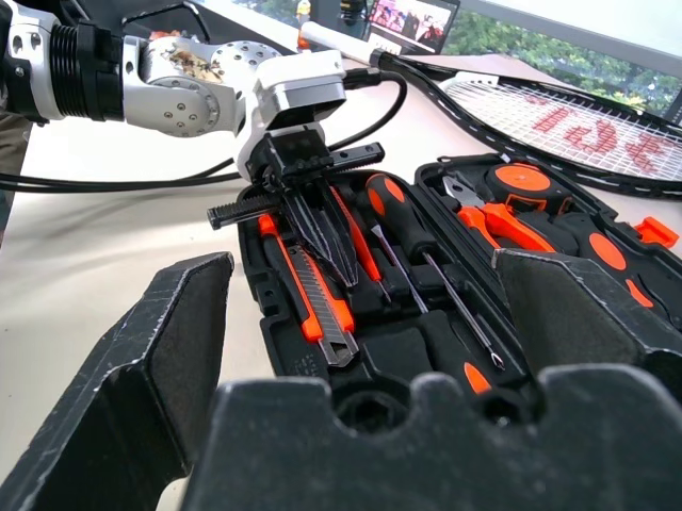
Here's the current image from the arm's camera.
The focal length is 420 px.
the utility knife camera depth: 24.2 centimetres.
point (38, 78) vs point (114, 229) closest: Point (38, 78).
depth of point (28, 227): 30.0 centimetres.
